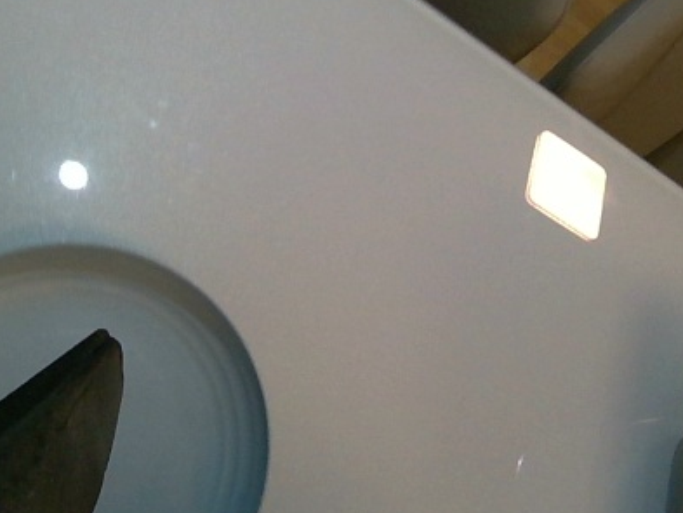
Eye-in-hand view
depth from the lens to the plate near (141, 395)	37.0cm.
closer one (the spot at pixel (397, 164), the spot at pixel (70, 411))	The spot at pixel (70, 411).
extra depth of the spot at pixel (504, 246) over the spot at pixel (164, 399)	17.1cm.
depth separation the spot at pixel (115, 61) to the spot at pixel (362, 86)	9.5cm.
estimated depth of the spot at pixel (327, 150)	50.1cm.
